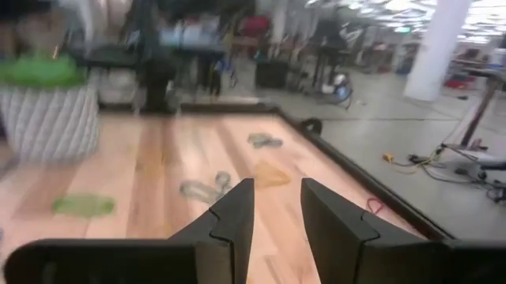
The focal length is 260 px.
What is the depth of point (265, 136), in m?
0.652
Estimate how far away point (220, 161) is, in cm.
50.7
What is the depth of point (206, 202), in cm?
38.7
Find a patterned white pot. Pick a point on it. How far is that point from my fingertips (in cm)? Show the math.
Where the fingertips would meet: at (279, 187), depth ≈ 10.9 cm
Patterned white pot: at (50, 115), depth ≈ 39.5 cm
Ahead = object depth - fingertip depth = 39.5 - 10.9 = 28.6 cm
Right of the fingertips ≈ -32.8 cm
Down from the fingertips ≈ -6.2 cm
Total distance = sqrt(ahead^2 + right^2 + down^2) = sqrt(28.6^2 + (-32.8)^2 + (-6.2)^2) = 44.0 cm
